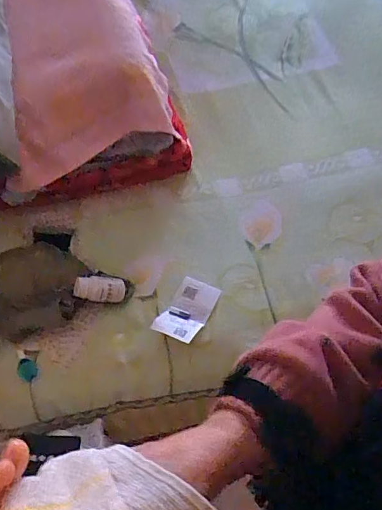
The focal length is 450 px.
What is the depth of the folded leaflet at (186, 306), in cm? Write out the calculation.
Opposite edges: (207, 283), (169, 337)
True size ≈ 12.3 cm
Apparent size = √((207 − 169)² + (337 − 283)²) = 66 px
Depth = focal length × true size / apparent size = 450 × 12.3 / 66 = 83.9 cm
